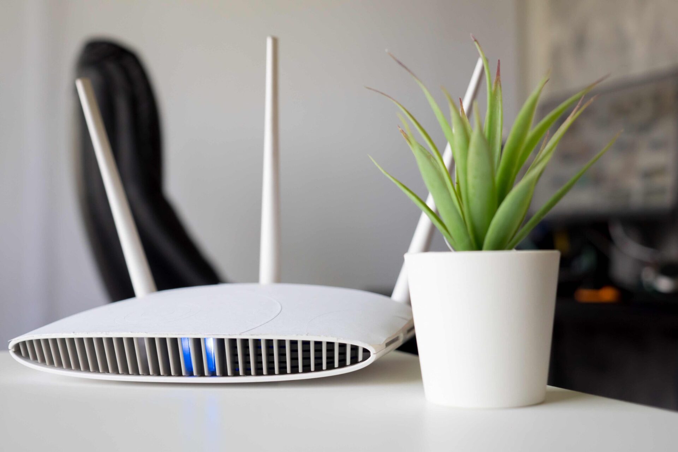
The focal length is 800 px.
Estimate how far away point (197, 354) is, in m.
0.444
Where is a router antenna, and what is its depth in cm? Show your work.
Location: (271, 176)
Edge pixels: (269, 282), (271, 36)
Size in pixels = √((271 - 269)² + (282 - 36)²) = 246 px
Physical size ≈ 18.8 cm
Depth = focal length × physical size / size in pixels = 800 × 18.8 / 246 = 61.1 cm
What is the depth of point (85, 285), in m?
0.858
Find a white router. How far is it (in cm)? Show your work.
Location: (220, 311)
Edge pixels: (9, 342), (406, 304)
Size in pixels = √((406 - 9)² + (342 - 304)²) = 399 px
Physical size ≈ 22.5 cm
Depth = focal length × physical size / size in pixels = 800 × 22.5 / 399 = 45.1 cm
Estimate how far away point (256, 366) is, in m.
0.445
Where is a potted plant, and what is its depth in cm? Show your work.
Location: (484, 263)
Edge pixels: (476, 41), (479, 404)
Size in pixels = √((479 - 476)² + (404 - 41)²) = 363 px
Physical size ≈ 17.8 cm
Depth = focal length × physical size / size in pixels = 800 × 17.8 / 363 = 39.2 cm
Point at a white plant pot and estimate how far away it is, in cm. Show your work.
Location: (483, 325)
Edge pixels: (481, 252), (487, 406)
Size in pixels = √((487 - 481)² + (406 - 252)²) = 154 px
Physical size ≈ 7.5 cm
Depth = focal length × physical size / size in pixels = 800 × 7.5 / 154 = 39.0 cm
